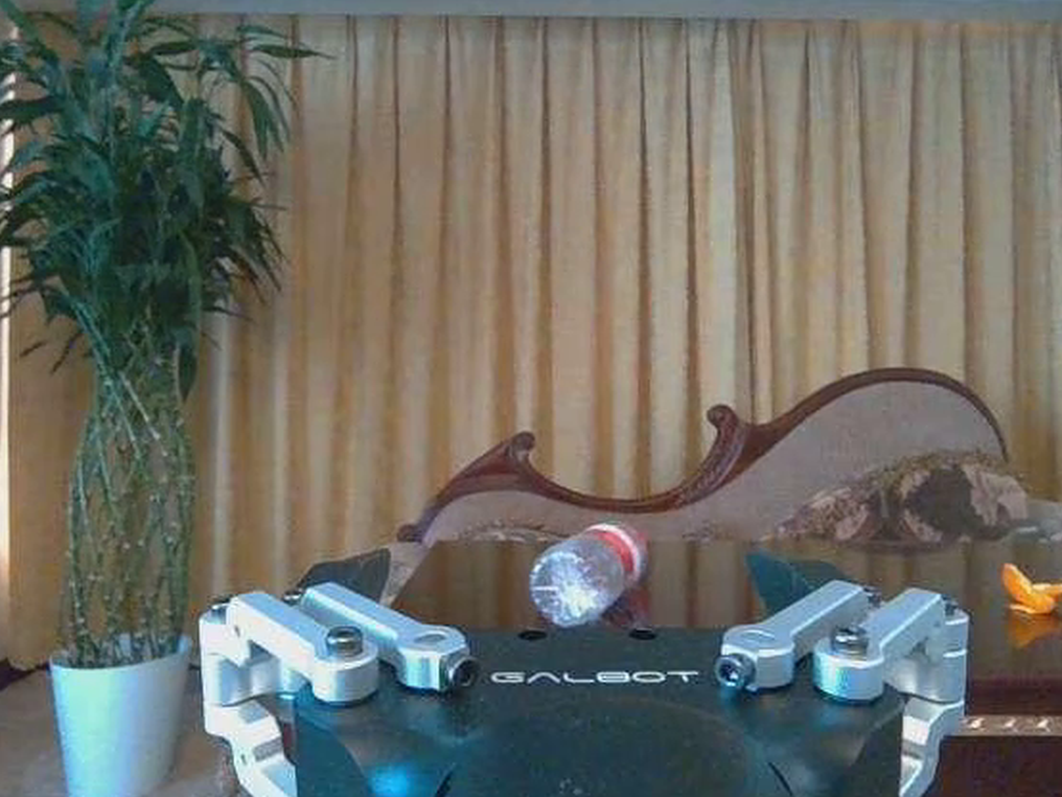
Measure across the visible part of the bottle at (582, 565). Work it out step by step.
Physical size ~ 6.1 cm
Edges: (561, 543), (614, 598)
Size in the image = sqrt((614 - 561)**2 + (598 - 543)**2) = 76 px
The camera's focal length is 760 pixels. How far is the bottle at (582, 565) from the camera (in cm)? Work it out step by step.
Distance from the camera = focal length * physical size / size in the image = 760 * 6.1 / 76 = 61.0 cm
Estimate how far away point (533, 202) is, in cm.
263.8
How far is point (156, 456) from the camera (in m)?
2.006
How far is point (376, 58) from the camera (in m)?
2.647
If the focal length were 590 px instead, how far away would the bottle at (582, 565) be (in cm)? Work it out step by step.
Distance from the camera = focal length * physical size / size in the image = 590 * 6.1 / 76 = 47.4 cm
